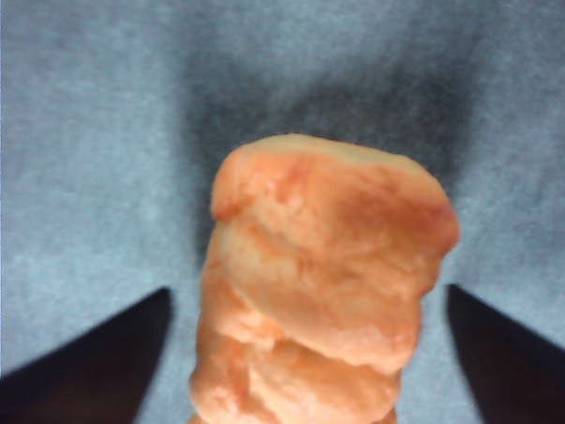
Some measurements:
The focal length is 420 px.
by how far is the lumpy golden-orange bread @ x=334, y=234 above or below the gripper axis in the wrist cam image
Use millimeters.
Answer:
35 mm up
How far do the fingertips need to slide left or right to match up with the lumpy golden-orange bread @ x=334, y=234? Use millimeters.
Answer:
4 mm right
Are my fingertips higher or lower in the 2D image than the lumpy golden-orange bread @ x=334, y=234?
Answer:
lower
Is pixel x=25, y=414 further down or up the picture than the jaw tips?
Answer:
down
